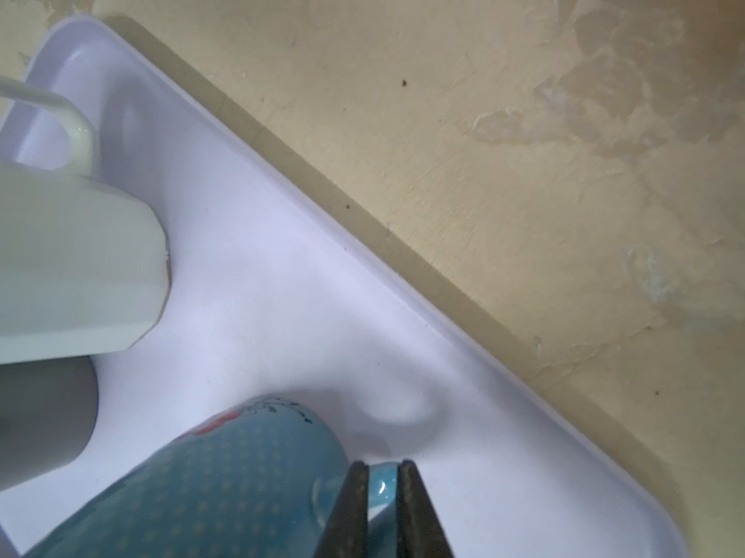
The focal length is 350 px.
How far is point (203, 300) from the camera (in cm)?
17.9
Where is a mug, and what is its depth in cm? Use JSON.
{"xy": [33, 255], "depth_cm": 12.8}
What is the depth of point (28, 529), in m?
0.206
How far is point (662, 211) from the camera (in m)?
0.133
